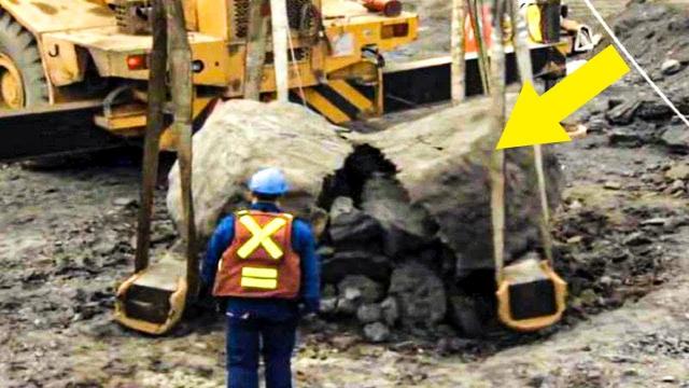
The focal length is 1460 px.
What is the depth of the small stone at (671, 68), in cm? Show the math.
Opposite edges: (660, 67), (682, 67)
Physical span ≈ 23.3 cm
Apparent span = 682 − 660 = 22 px
Distance from the camera = focal length × physical span ÷ apparent span = 1460 × 23.3 ÷ 22 = 1546.3 cm
